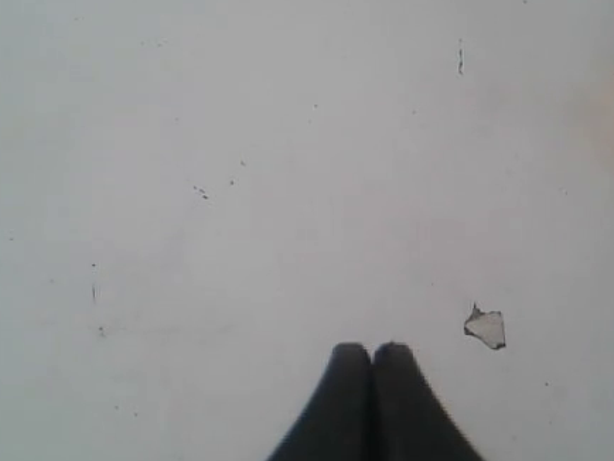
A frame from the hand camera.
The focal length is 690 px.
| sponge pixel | no sponge visible |
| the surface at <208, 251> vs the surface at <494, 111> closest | the surface at <208, 251> |
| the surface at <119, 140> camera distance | 12.3 inches |
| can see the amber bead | no |
